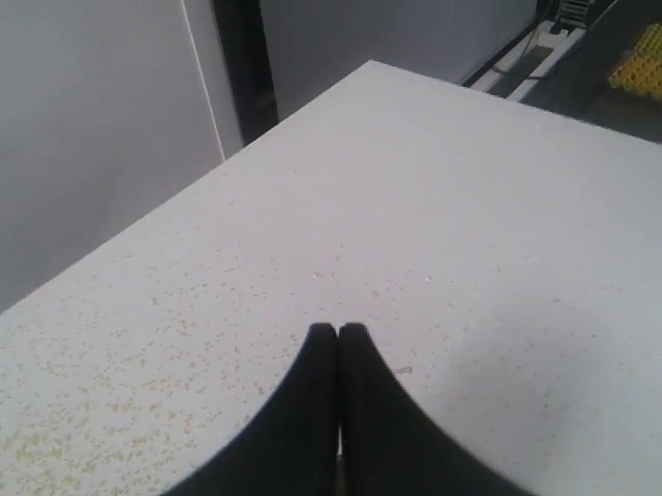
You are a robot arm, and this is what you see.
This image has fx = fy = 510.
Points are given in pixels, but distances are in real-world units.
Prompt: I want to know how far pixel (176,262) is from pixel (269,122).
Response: 75.1 centimeters

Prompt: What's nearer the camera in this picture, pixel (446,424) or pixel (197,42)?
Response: pixel (446,424)

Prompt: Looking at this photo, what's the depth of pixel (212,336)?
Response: 36.0 centimeters

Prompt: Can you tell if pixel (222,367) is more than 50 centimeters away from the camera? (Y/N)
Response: N

